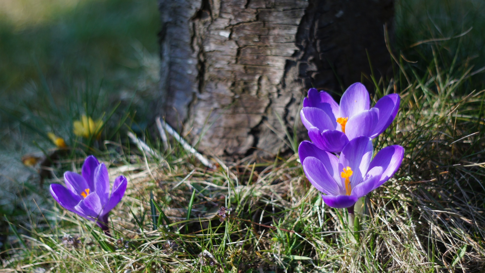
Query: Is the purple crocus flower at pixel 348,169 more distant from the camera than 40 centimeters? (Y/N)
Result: N
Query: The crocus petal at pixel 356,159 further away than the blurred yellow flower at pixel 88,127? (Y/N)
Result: N
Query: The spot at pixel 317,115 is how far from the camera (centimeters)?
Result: 30.1
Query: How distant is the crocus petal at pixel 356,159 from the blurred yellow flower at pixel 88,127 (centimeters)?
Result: 25.9
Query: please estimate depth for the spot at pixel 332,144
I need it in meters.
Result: 0.288
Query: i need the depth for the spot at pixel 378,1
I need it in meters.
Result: 0.403
